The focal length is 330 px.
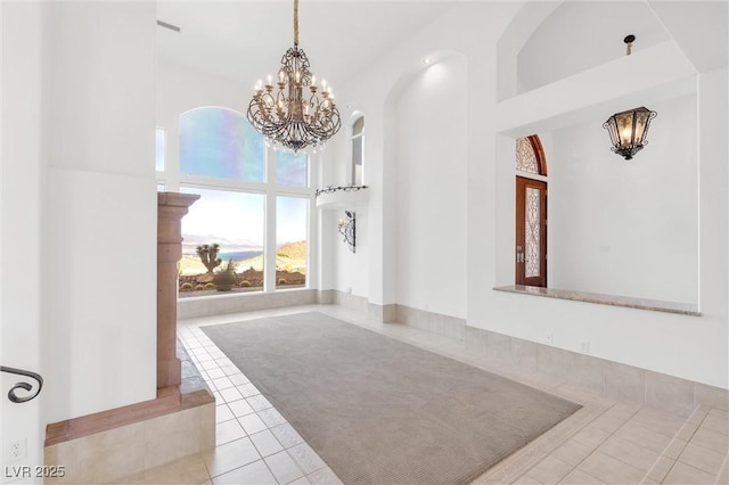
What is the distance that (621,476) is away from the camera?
6.54 ft

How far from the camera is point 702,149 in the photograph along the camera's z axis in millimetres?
2658

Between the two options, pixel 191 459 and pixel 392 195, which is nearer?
pixel 191 459

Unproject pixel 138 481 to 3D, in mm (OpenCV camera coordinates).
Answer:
(-1291, 1362, 1901)

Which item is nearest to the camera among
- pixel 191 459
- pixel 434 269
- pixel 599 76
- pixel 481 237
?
pixel 191 459

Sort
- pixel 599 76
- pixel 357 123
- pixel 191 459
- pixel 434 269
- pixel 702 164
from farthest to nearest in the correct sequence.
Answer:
pixel 357 123
pixel 434 269
pixel 599 76
pixel 702 164
pixel 191 459

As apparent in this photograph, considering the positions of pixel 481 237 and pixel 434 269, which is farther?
pixel 434 269

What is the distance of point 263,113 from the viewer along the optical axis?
389 cm

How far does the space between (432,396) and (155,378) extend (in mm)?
2238

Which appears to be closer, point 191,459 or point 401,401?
point 191,459

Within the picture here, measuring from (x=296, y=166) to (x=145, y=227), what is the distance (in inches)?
229

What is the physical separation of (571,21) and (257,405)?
5.62 meters

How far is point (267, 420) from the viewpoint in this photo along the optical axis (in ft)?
8.70

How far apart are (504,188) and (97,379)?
420cm

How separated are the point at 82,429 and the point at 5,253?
1025mm

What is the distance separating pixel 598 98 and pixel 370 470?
12.3ft

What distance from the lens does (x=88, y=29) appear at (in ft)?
6.30

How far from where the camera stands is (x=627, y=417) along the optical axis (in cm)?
272

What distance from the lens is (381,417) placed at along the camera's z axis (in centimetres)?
270

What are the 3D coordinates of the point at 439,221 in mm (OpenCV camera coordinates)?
(1186, -335, 5293)

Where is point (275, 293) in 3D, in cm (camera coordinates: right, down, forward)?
(-193, 109, 718)

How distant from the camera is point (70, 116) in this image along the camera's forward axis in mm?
1874

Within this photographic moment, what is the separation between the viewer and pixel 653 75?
2.88m
